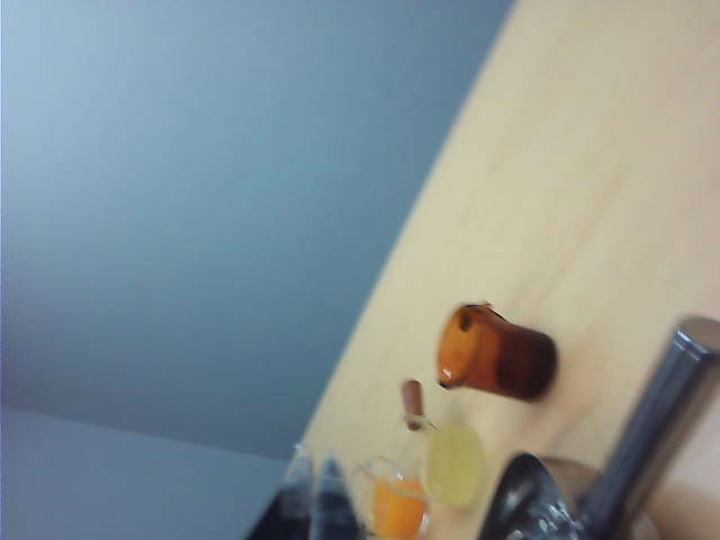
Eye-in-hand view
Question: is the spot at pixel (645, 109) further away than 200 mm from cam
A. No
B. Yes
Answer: B

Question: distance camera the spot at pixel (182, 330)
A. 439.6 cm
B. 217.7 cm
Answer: B

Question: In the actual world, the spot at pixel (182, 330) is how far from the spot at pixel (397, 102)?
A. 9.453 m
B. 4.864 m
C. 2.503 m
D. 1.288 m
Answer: D

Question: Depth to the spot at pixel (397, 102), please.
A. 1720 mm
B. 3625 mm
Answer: A

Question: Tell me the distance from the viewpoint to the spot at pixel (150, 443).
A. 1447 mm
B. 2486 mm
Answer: B

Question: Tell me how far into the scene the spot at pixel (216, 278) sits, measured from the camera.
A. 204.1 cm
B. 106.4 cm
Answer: A

